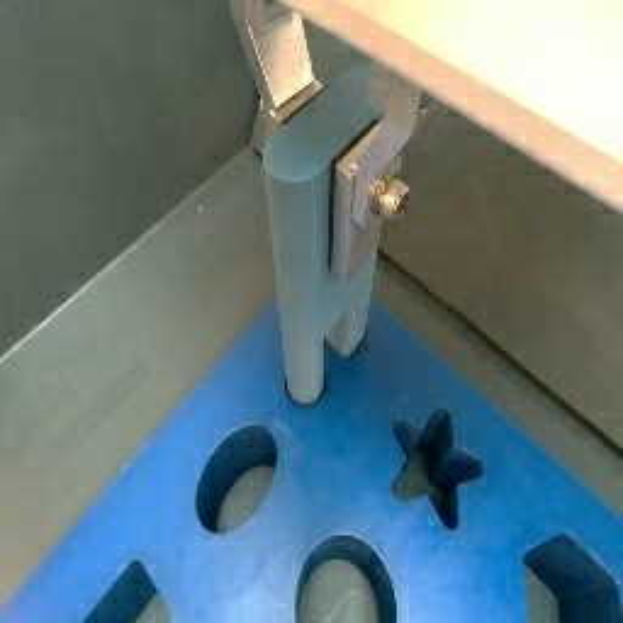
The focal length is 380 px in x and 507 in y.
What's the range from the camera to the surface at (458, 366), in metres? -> ~0.270 metres
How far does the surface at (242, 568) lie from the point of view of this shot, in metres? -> ~0.170 metres
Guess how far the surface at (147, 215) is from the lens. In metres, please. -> ~0.329 metres
